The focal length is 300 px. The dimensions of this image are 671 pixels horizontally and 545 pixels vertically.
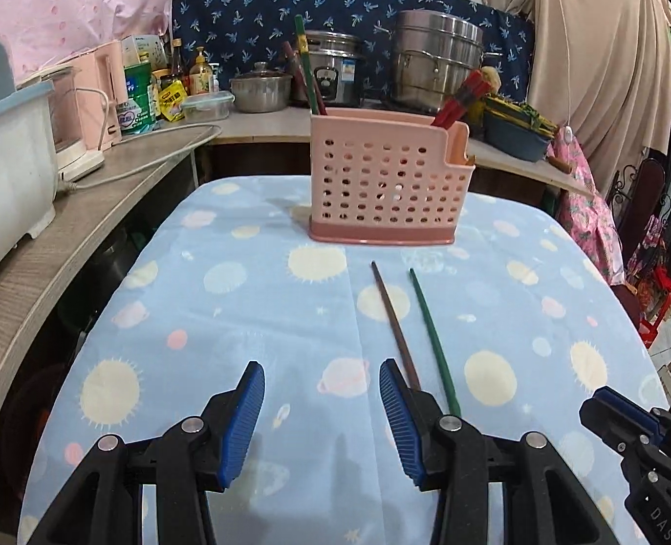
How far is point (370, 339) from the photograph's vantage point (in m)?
0.245

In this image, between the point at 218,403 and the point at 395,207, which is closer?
the point at 218,403

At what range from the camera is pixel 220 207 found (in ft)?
1.306

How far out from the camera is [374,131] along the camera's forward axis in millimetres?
267

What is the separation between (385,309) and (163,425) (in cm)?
21.1

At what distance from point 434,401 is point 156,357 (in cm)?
22.1

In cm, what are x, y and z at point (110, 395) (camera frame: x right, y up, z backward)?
(-18.0, -9.7, -17.6)

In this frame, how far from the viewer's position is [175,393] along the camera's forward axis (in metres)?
0.190

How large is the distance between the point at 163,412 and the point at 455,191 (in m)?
0.360

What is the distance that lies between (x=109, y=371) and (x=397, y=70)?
3.108ft

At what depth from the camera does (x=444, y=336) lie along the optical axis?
25.0 cm

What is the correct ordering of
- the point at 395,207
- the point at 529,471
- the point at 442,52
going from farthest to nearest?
1. the point at 442,52
2. the point at 395,207
3. the point at 529,471

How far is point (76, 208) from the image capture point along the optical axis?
27.6 centimetres

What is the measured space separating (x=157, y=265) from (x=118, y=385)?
0.153 metres

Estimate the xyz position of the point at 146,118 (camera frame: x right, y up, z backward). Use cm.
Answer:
(-49.1, 41.8, -60.5)

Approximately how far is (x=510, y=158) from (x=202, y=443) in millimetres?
903

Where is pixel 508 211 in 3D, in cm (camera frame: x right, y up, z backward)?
(31.2, 11.3, -47.1)

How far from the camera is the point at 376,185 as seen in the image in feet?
1.009

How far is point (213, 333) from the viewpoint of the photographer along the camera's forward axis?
0.778 feet

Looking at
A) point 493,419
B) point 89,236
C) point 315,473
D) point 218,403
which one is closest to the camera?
point 218,403

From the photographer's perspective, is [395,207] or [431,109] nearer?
[395,207]

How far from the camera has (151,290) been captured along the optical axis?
267 millimetres
